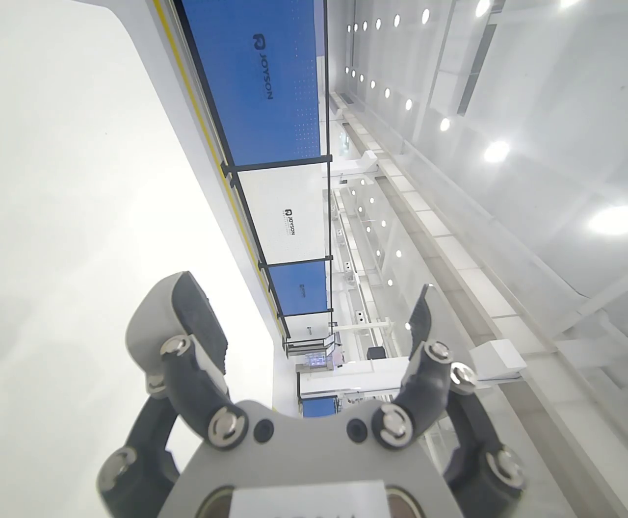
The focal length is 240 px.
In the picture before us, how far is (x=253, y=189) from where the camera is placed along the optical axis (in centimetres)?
210.7

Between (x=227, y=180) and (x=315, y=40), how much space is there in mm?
1331

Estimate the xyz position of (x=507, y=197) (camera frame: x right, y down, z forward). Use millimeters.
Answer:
(2788, -1056, 3070)

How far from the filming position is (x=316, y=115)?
201.2 centimetres

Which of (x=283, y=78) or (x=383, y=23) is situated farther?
(x=383, y=23)

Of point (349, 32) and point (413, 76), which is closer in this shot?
point (413, 76)

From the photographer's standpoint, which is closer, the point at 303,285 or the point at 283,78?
the point at 283,78

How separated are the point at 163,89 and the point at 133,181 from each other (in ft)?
5.70

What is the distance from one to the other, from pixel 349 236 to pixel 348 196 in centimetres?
141.4

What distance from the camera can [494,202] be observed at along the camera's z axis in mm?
3273

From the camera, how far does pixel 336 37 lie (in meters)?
6.47

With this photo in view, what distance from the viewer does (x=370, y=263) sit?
20.524 ft

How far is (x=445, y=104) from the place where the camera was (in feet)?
12.85

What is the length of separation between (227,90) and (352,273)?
478.0cm

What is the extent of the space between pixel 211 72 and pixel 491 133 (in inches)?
147.76

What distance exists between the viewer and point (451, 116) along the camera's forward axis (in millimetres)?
3840

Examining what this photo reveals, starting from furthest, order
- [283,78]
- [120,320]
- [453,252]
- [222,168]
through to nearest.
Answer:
[453,252], [222,168], [283,78], [120,320]

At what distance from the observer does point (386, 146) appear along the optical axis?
5806 mm

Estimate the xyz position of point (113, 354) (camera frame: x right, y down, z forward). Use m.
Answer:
(-0.203, 0.085, 0.231)

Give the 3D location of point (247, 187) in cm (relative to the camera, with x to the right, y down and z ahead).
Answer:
(-56.1, -79.9, 209.4)

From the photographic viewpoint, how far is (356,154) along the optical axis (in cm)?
652.1

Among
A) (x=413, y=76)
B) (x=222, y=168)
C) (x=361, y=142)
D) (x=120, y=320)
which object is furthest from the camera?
(x=361, y=142)

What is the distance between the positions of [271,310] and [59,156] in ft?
10.97
